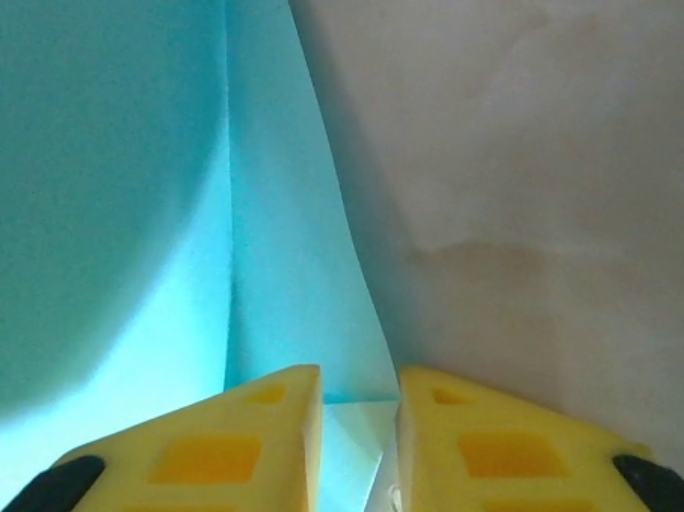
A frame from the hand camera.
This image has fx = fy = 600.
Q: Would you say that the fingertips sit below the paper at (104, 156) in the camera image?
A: Yes.
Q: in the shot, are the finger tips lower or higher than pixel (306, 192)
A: Lower.
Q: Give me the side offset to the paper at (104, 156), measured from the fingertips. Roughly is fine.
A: 4 cm to the left.
